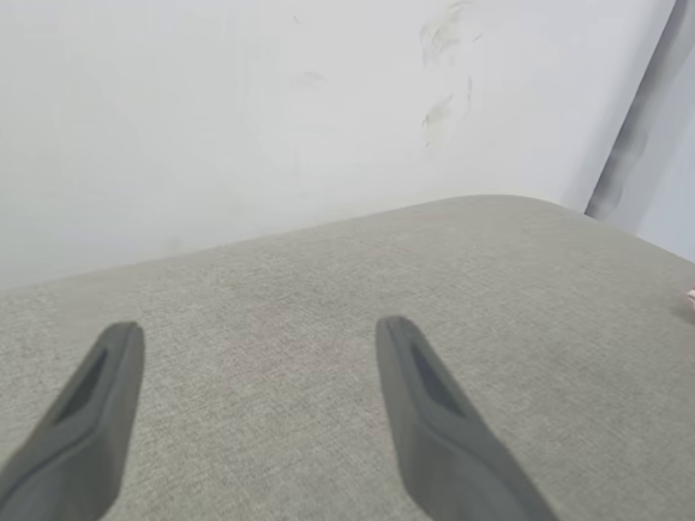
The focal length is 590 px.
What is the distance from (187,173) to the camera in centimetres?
54.4

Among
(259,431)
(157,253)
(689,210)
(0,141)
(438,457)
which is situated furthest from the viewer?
(689,210)

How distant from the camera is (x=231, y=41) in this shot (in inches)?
20.30

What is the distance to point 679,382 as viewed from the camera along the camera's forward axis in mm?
323

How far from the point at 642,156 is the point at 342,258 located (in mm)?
868

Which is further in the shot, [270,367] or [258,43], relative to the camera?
[258,43]

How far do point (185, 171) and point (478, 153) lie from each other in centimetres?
45.0

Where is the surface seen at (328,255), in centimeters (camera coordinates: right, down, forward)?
(-1.4, -0.4, 39.6)

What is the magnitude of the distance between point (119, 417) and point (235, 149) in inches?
20.07

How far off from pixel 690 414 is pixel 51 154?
0.460 m

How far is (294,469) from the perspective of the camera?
21.6cm

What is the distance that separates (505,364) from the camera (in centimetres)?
30.4

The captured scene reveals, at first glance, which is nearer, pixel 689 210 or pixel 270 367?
pixel 270 367

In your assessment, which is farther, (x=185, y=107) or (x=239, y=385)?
(x=185, y=107)

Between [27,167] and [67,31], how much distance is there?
108mm

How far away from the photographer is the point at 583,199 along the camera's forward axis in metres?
1.143

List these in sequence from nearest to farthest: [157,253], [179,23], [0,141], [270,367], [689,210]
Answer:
[270,367] < [0,141] < [179,23] < [157,253] < [689,210]

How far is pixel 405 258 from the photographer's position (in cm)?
40.4

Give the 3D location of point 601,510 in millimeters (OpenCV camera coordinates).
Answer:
(97, 96, 229)

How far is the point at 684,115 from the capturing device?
99.7 cm

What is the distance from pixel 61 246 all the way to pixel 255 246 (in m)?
0.201

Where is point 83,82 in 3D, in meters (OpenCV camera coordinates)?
(-0.206, -0.139, 0.444)

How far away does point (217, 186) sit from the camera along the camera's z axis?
0.574 meters
